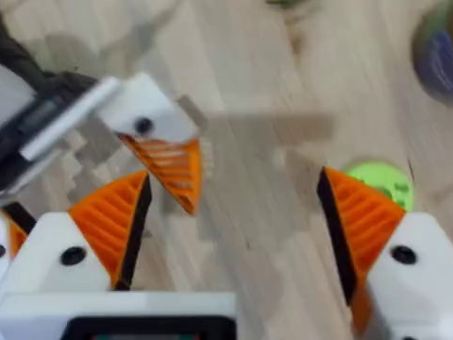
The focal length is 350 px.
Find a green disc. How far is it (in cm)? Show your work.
Position in the image: (377, 174)
Endpoints: (360, 164), (414, 197)
Size in the image = sqrt((414 - 360)^2 + (197 - 164)^2) = 63 px
Actual size: about 7.3 cm
Distance from the camera = focal length * actual size / size in the image = 350 * 7.3 / 63 = 40.6 cm
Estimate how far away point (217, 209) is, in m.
0.410
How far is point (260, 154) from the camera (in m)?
0.401
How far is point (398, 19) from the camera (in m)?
0.381
